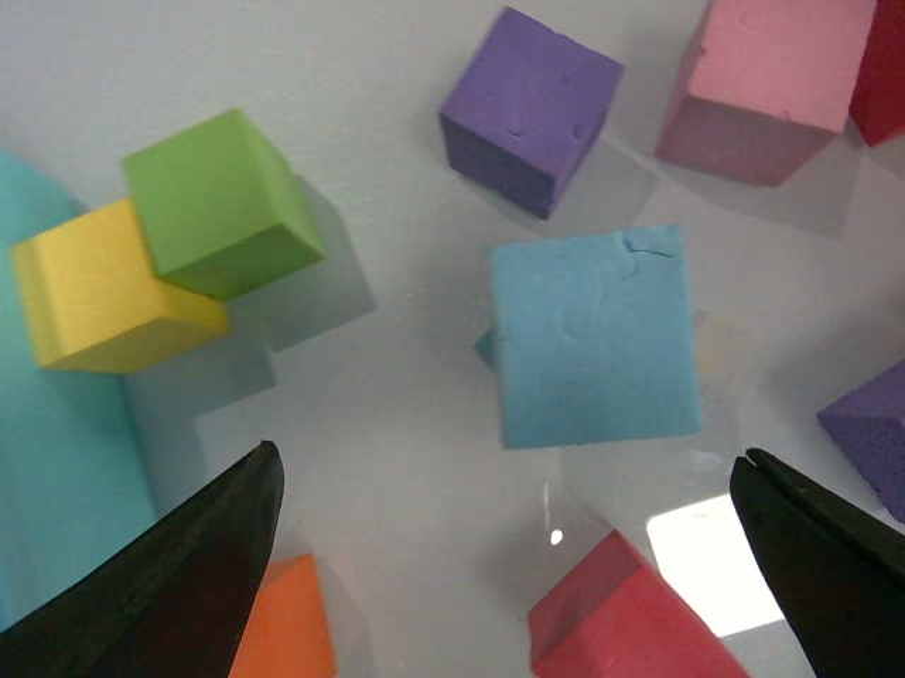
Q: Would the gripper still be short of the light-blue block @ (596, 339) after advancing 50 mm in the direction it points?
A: yes
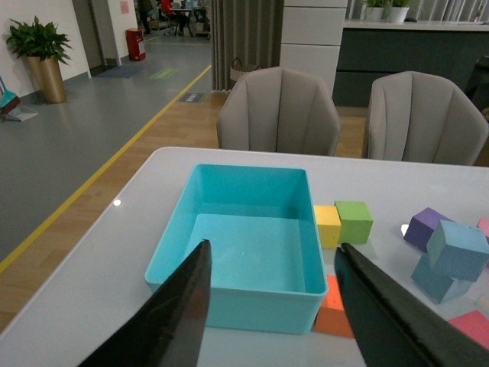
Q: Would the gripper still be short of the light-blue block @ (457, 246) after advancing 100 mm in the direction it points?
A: yes
